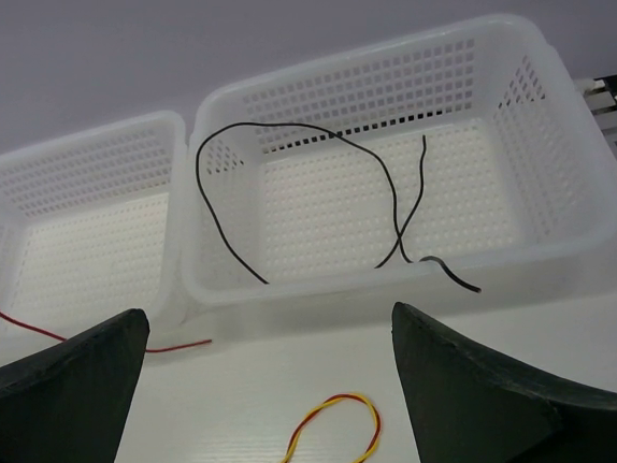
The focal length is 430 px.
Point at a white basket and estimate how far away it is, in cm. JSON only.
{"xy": [520, 196], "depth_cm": 41.0}
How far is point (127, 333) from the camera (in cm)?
13.0
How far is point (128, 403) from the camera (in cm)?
13.0
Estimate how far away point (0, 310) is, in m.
0.551
